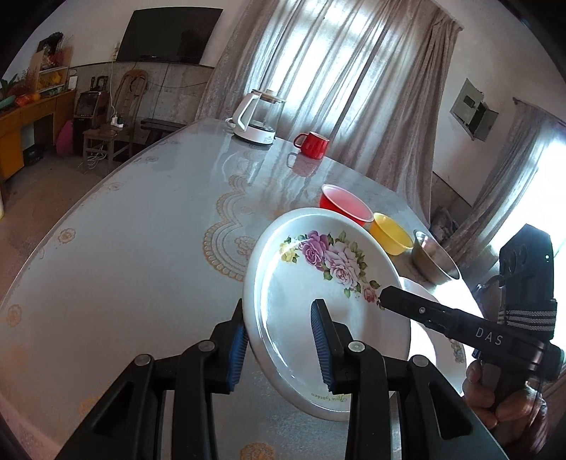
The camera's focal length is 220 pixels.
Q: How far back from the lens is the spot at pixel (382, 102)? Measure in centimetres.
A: 142.0
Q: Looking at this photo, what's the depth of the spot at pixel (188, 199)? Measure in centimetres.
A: 29.8
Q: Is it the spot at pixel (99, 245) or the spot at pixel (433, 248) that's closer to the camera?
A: spot at pixel (99, 245)
